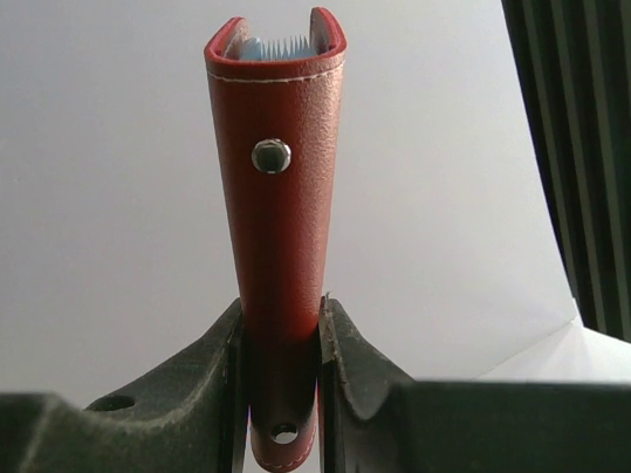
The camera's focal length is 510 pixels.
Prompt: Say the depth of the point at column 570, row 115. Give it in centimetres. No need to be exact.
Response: ~282 cm

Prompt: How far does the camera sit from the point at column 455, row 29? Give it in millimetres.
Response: ~707 mm

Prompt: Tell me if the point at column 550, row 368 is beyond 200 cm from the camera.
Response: no

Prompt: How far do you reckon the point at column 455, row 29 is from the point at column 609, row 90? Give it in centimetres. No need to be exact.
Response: ~237 cm

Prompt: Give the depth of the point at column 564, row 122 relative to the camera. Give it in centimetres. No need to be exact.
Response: ~287 cm

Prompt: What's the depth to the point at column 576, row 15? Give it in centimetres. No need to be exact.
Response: ~262 cm

